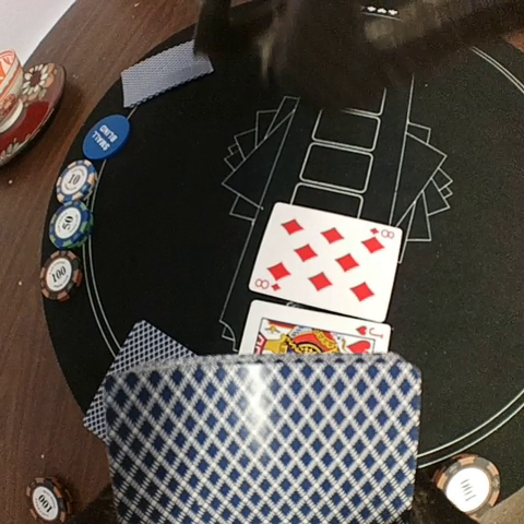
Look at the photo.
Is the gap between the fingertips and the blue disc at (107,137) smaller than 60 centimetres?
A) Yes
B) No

A)

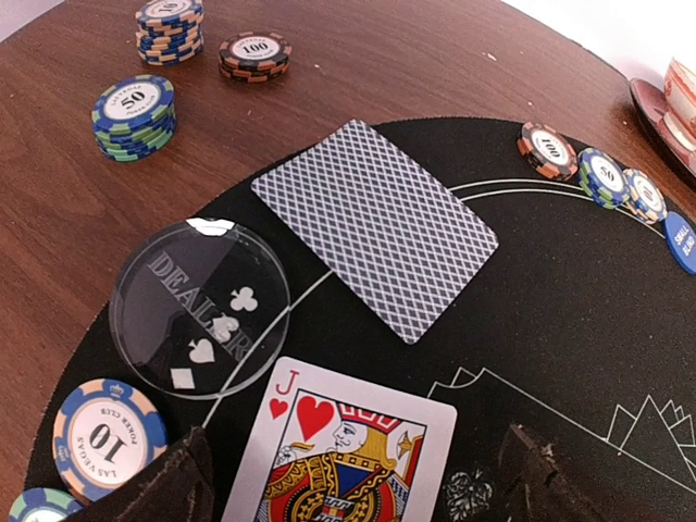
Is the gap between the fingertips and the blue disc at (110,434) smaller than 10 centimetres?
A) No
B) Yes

B)

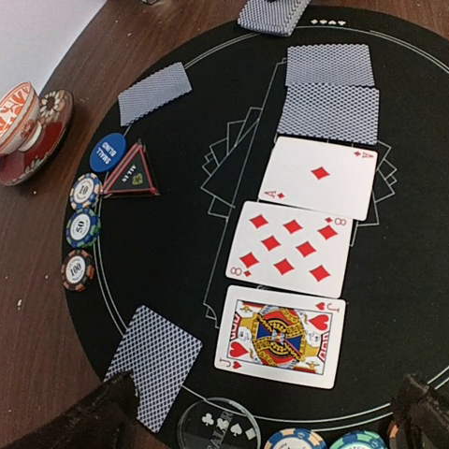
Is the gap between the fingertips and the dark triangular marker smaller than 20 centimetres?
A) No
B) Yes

A)

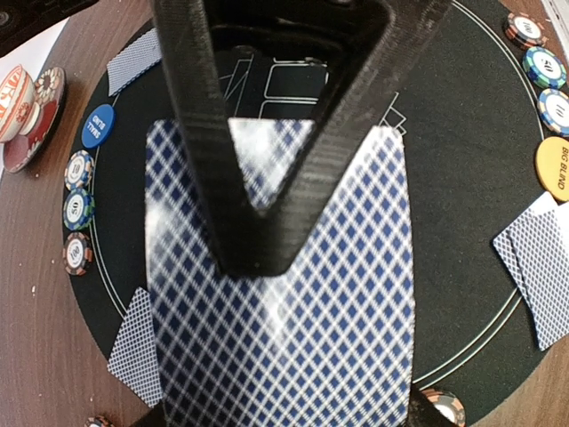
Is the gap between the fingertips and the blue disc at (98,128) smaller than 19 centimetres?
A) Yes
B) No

B)

